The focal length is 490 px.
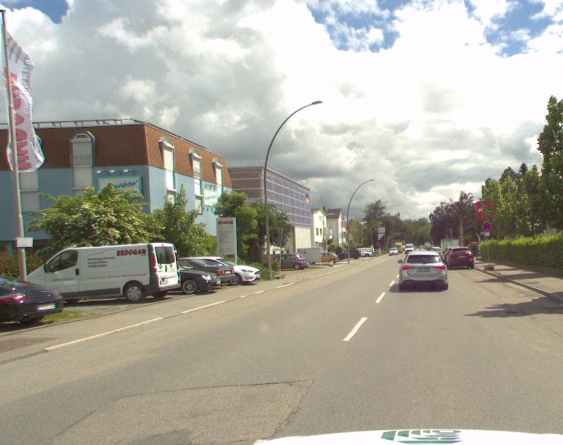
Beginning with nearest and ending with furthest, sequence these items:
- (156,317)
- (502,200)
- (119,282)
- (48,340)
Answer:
(48,340) < (156,317) < (119,282) < (502,200)

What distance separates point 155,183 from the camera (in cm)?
3851

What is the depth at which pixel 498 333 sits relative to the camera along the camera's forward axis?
786cm

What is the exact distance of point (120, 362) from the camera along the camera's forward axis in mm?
8285

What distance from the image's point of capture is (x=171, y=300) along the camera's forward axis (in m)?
18.9

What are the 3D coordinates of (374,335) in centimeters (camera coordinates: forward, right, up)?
(845, 166, -196)

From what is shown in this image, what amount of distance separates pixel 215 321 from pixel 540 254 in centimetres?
1966

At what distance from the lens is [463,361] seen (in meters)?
6.08

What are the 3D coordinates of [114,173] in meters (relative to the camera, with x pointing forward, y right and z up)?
(38.23, -10.72, 3.22)

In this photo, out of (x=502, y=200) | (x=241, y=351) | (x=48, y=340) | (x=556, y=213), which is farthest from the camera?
(x=502, y=200)

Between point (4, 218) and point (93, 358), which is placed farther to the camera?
point (4, 218)

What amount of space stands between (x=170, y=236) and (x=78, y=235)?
195 inches

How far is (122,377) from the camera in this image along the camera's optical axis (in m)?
7.13

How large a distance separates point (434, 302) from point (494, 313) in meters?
2.59

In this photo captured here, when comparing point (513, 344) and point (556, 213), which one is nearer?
point (513, 344)

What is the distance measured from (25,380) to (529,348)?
7.05 metres

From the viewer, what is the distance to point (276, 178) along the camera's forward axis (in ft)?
222

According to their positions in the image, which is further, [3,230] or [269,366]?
[3,230]

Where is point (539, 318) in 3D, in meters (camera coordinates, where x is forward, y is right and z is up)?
(9.16, 5.34, -1.98)

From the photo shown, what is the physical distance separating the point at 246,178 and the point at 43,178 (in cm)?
3041

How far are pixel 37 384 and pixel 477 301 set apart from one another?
10195mm

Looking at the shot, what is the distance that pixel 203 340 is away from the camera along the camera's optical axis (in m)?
9.65

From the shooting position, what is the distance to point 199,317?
13951mm
